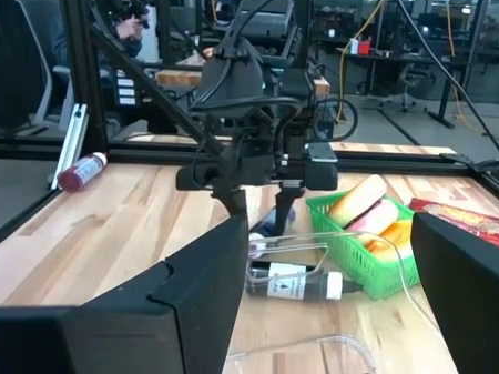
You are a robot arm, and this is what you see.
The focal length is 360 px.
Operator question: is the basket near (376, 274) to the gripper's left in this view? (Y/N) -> N
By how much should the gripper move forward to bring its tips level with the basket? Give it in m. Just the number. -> 0.215
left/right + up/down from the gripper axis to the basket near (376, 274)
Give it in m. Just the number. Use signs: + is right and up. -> 0.063, -0.175
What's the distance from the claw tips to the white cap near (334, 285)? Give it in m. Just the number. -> 0.274
